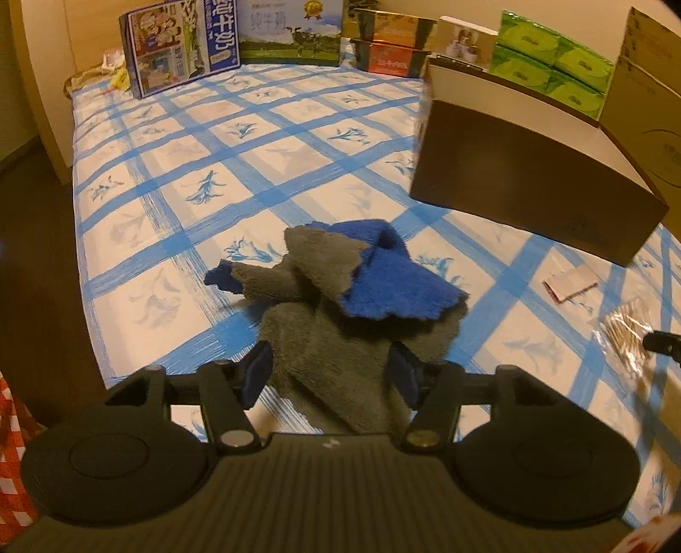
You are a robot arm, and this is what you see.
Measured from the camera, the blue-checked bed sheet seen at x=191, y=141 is 40 centimeters away.
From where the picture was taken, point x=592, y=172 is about 23 centimeters away.
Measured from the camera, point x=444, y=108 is 25 centimeters away.
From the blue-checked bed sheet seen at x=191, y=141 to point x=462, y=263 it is 39 centimeters.
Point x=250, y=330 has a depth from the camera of 22 centimeters.
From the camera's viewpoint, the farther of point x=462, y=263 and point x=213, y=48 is point x=213, y=48.
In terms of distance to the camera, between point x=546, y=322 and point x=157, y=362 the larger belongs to point x=546, y=322.
